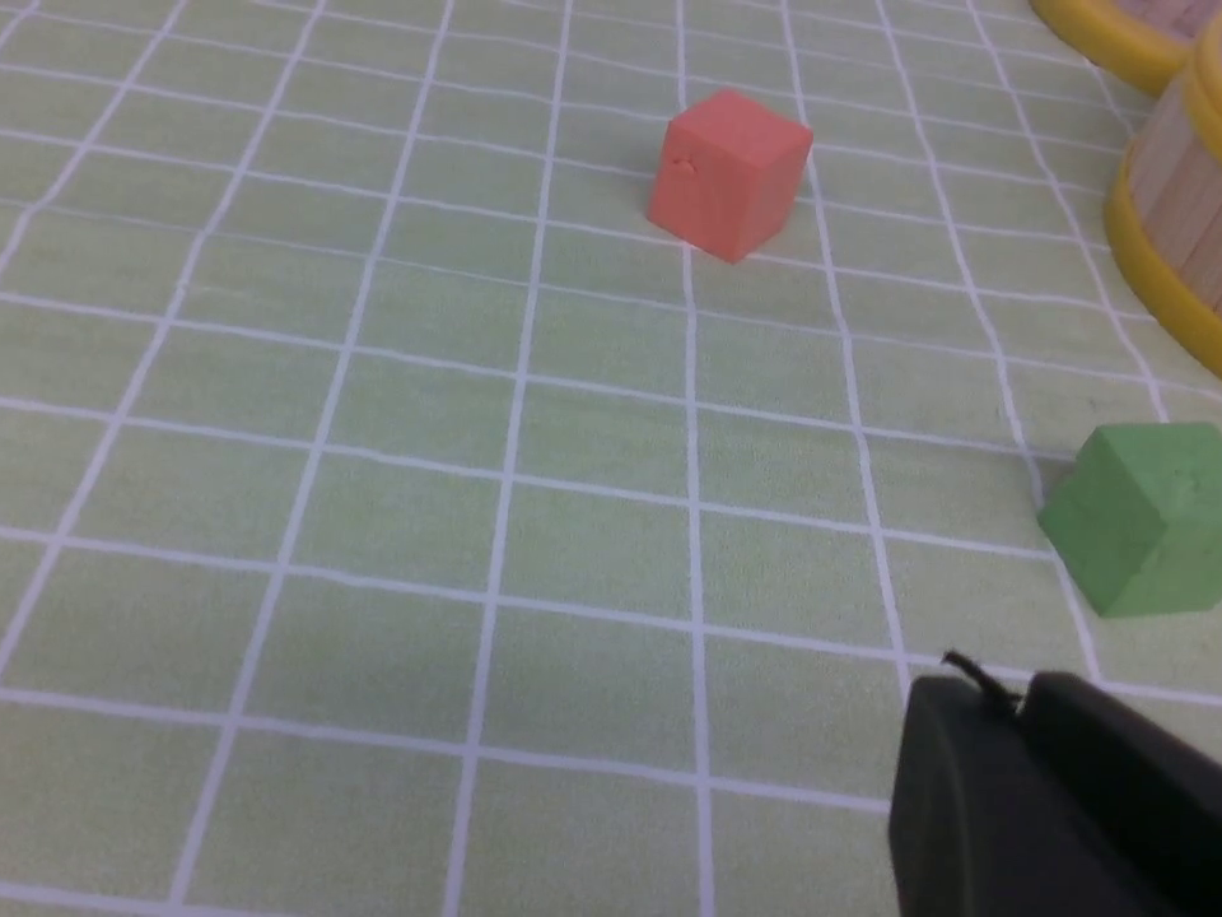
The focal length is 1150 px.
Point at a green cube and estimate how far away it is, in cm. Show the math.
Pixel: (1160, 518)
Opposite edges: (1089, 437), (1221, 599)
Apparent size = sqrt((1221 - 1089)**2 + (599 - 437)**2) = 209 px
Physical size ~ 5.3 cm
Depth = focal length * physical size / apparent size = 1150 * 5.3 / 209 = 29.2 cm
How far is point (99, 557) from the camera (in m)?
0.25
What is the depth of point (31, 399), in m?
0.28
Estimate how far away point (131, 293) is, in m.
0.32
